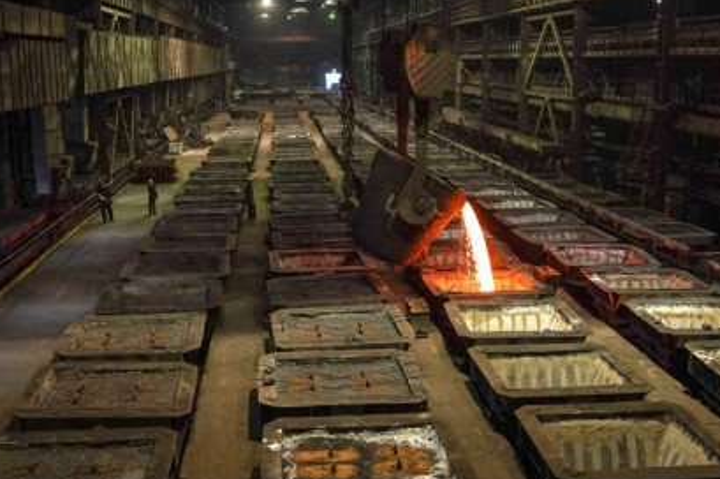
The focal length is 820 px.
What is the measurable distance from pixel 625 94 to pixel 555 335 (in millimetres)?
21501

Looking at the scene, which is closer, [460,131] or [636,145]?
[636,145]

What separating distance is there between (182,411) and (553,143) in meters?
26.6

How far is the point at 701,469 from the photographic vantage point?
6.96m

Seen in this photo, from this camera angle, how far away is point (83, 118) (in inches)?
1072

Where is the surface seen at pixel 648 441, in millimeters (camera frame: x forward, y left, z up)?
(8356, -2977, -2079)

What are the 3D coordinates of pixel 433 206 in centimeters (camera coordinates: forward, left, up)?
(1181, -107, 47)

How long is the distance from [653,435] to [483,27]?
4219cm

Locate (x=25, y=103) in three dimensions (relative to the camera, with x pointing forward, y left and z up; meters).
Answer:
(18.54, 7.37, 3.01)

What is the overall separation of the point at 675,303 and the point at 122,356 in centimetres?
815

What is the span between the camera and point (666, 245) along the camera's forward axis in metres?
16.4

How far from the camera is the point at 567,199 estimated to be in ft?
73.5

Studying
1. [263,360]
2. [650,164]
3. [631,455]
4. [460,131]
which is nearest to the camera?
[631,455]

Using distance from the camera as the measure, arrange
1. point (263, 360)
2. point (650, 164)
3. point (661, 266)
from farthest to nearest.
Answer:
point (650, 164) → point (661, 266) → point (263, 360)

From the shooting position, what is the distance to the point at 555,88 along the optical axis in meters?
33.6

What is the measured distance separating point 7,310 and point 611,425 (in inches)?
400

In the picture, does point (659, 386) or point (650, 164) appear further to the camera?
point (650, 164)

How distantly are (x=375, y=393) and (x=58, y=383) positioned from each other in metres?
3.63

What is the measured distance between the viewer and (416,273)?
50.4ft

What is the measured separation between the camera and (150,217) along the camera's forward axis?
22.7m

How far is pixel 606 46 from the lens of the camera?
2977 centimetres

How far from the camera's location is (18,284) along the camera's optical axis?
15.7 metres
